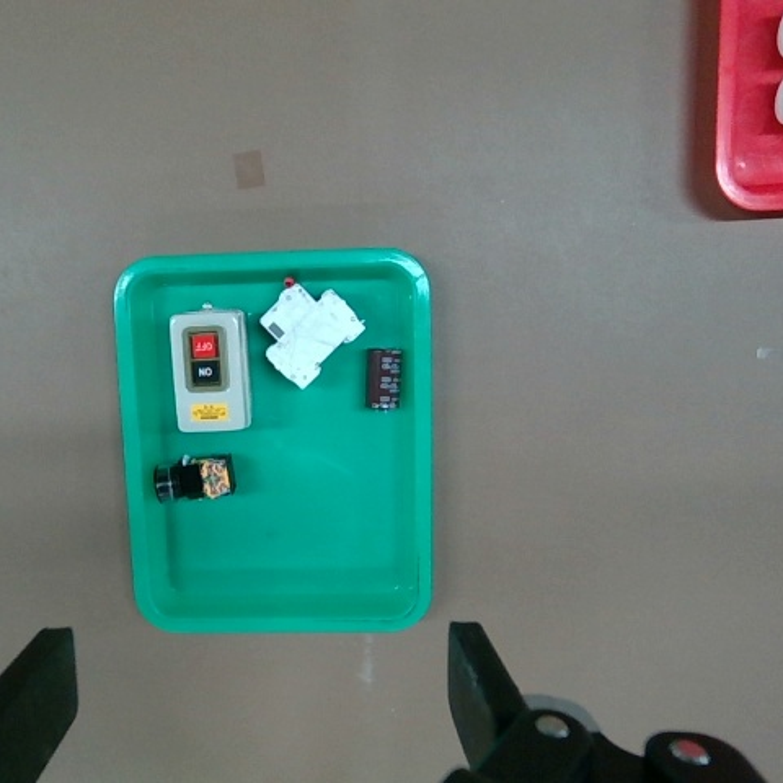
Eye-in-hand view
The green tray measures 26 cm across.
